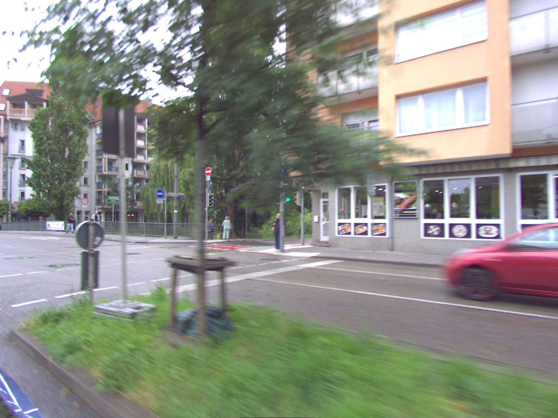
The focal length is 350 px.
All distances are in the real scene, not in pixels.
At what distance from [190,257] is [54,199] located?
40942 millimetres

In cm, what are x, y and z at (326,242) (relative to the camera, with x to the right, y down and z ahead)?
(244, 169, 1768)

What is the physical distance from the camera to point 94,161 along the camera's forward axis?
61.6 metres

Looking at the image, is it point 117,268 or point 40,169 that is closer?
point 117,268

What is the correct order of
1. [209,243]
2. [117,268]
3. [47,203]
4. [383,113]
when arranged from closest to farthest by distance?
[383,113] < [117,268] < [209,243] < [47,203]

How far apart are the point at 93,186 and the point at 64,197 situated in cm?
1561

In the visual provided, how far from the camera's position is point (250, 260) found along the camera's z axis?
13.6m

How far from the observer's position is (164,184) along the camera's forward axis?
58368 millimetres

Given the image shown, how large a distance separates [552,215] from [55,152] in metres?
54.6

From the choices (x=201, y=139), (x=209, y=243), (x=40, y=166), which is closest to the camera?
(x=201, y=139)

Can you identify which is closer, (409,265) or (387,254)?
(409,265)

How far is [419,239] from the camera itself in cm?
1434

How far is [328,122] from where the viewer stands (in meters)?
2.69

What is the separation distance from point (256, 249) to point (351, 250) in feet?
16.6

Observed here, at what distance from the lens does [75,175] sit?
47.9m

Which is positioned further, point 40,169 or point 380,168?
point 40,169

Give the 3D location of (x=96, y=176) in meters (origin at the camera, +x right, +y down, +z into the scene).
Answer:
(-31.39, -5.53, 60.00)

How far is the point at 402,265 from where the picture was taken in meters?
12.2

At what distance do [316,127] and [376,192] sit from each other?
890 inches

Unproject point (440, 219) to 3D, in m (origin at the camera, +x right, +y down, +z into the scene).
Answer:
(6.66, 0.44, 14.33)

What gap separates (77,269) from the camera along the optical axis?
35.1ft

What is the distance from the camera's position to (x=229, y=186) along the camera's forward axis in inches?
1148

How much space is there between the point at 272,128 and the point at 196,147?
90 centimetres
